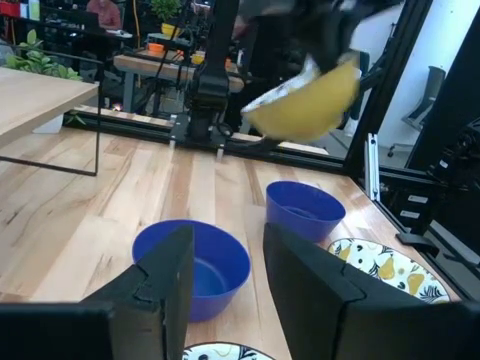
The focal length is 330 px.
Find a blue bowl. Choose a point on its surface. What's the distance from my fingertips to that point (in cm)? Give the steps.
Where the fingertips would meet: at (232, 240), depth ≈ 11.0 cm
Blue bowl: at (303, 218), depth ≈ 45.7 cm
Ahead = object depth - fingertip depth = 45.7 - 11.0 = 34.7 cm
Right of the fingertips ≈ 13.3 cm
Down from the fingertips ≈ 3.0 cm
Distance = √(ahead² + right² + down²) = √(34.7² + 13.3² + 3.0²) = 37.3 cm
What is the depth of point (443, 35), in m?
3.25
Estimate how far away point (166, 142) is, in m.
0.76
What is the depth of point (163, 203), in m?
0.51
